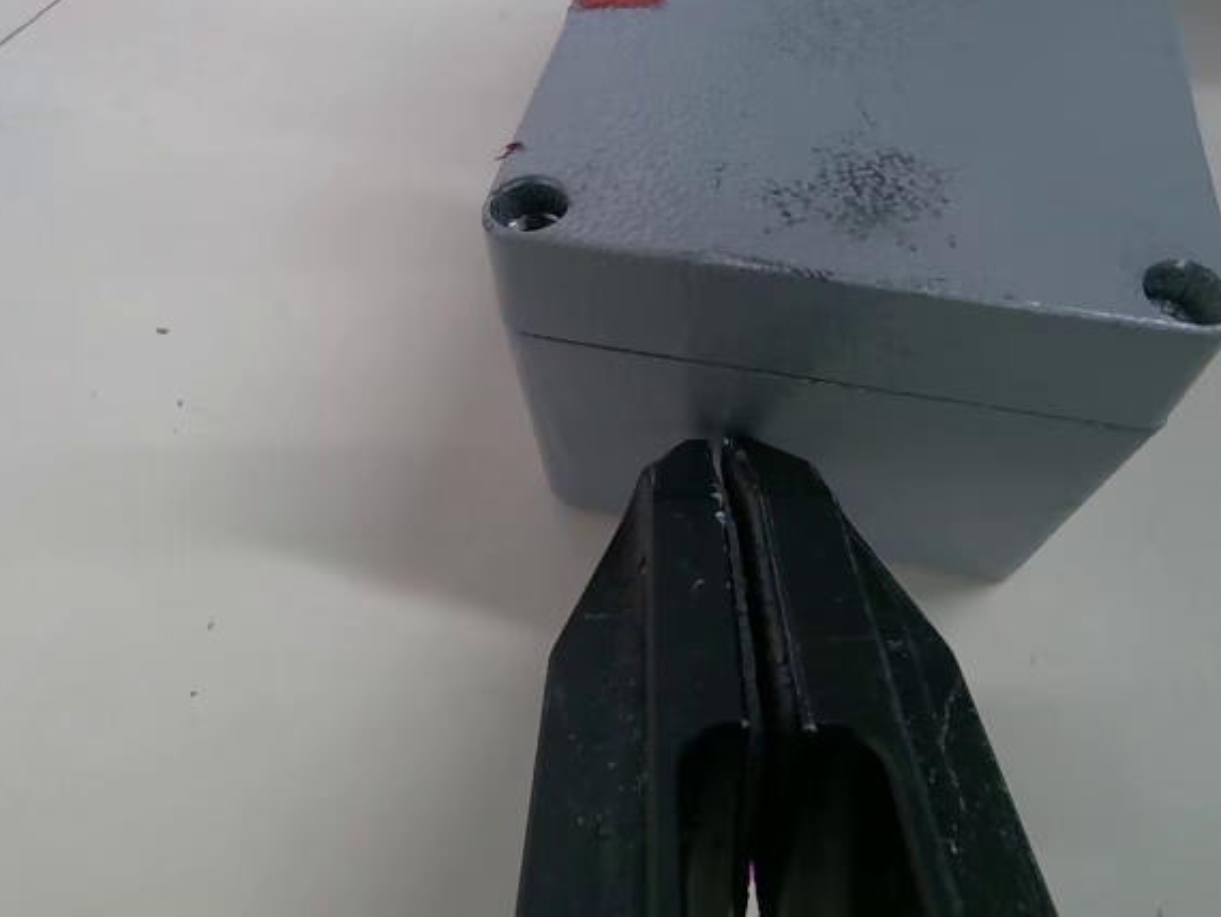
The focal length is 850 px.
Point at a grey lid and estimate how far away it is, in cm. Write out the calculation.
Position in the image: (890, 155)
Endpoints: (543, 79), (1208, 179)
Size in pixels = √((1208 − 543)² + (179 − 79)²) = 672 px
Real size ≈ 6.8 cm
Depth = focal length × real size / size in pixels = 850 × 6.8 / 672 = 8.6 cm
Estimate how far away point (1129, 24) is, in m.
0.098
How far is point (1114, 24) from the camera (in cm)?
9.8
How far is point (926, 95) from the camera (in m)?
0.090
